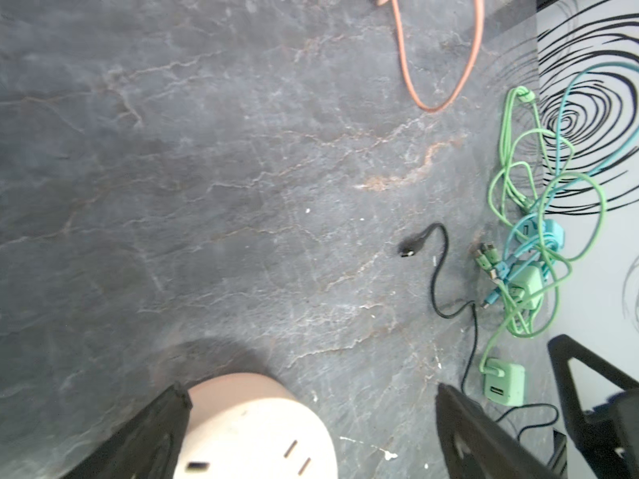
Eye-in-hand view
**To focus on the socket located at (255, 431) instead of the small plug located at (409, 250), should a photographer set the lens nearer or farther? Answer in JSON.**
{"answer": "nearer"}

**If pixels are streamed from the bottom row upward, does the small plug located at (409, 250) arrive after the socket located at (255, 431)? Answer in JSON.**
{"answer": "yes"}

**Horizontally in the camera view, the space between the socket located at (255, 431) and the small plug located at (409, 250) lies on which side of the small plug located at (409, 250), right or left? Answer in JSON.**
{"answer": "left"}

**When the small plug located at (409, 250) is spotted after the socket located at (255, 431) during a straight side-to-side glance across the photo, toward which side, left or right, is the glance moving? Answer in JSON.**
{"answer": "right"}

